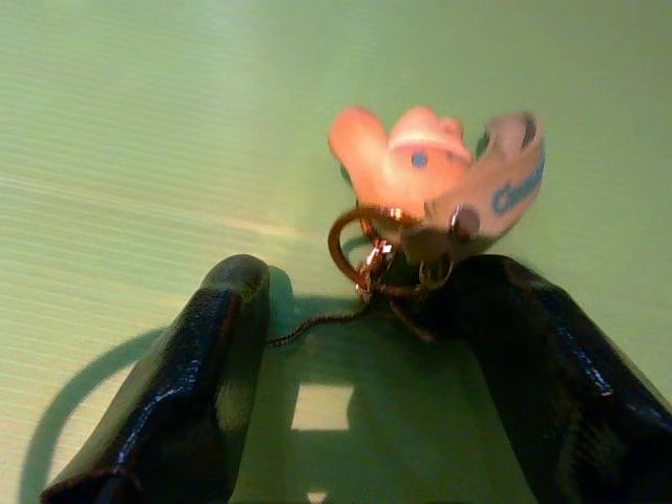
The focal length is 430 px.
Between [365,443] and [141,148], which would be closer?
[365,443]

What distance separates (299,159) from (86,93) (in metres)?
0.068

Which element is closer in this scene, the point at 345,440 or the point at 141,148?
the point at 345,440

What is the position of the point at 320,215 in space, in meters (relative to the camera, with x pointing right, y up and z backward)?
(-0.004, 0.009, -0.116)

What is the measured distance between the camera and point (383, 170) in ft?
0.329

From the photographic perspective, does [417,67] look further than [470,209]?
Yes

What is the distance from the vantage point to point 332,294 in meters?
0.108

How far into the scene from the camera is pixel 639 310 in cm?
10.8

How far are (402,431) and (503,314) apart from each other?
0.038m

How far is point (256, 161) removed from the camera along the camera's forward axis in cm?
12.1

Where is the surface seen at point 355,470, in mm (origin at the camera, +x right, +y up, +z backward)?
(4, -49, -94)

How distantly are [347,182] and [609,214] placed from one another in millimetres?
72

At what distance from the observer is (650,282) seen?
11.0cm

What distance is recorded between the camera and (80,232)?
112mm

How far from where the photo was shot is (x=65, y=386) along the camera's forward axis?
9.8 centimetres

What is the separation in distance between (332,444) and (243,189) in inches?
2.73

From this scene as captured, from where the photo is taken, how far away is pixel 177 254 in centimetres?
11.1

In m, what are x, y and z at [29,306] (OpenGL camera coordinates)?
(-0.075, -0.014, -0.104)

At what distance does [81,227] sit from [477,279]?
0.101 meters

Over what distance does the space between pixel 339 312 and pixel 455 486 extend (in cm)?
4.6

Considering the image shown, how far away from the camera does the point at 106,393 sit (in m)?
0.098
